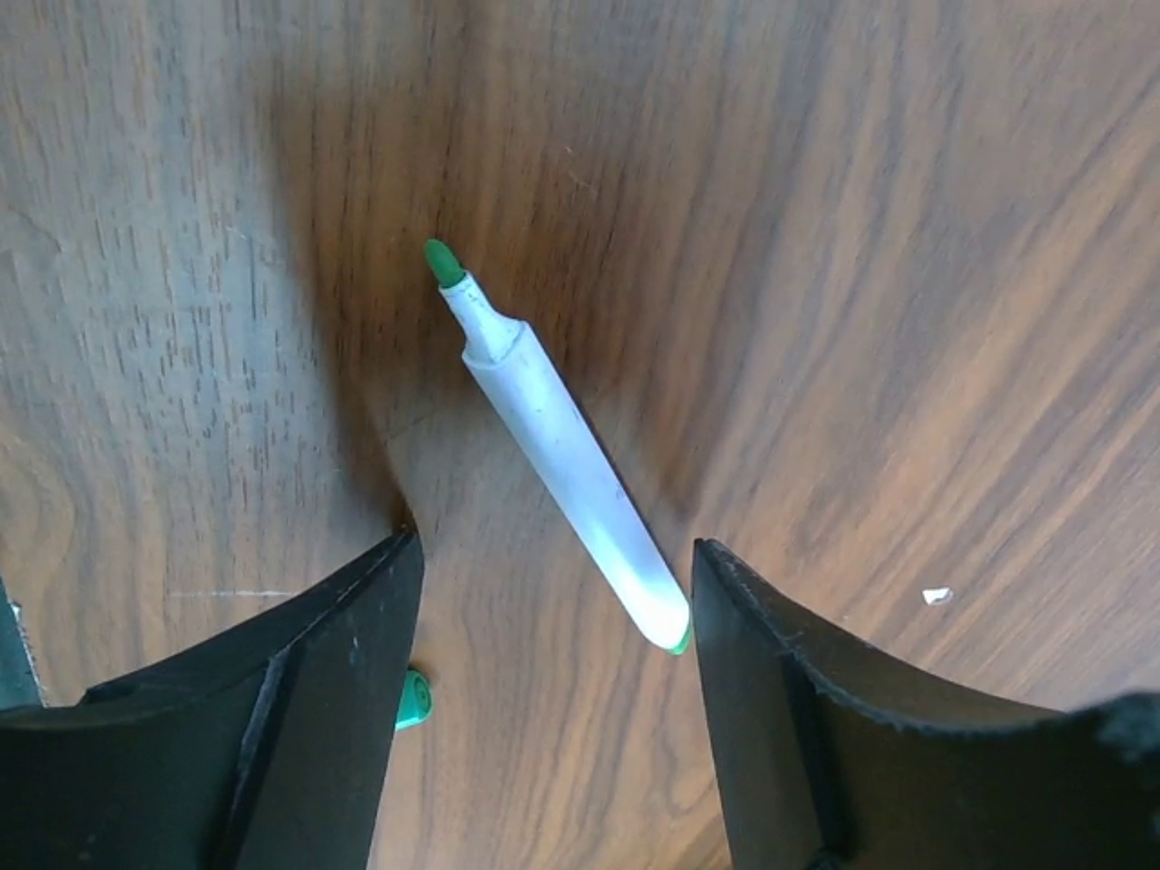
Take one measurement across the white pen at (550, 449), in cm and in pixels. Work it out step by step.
True size: about 1.4 cm
Edge pixels: (529, 463), (588, 425)
Apparent size = sqrt((588 - 529)^2 + (463 - 425)^2) = 70 px
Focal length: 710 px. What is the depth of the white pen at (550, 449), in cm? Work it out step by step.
Depth = focal length * true size / apparent size = 710 * 1.4 / 70 = 14.2 cm
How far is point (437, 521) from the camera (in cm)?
14.7
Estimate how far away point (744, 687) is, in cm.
10.0
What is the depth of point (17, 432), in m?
0.12
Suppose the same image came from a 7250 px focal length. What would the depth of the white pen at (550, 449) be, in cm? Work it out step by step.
Depth = focal length * true size / apparent size = 7250 * 1.4 / 70 = 145.0 cm
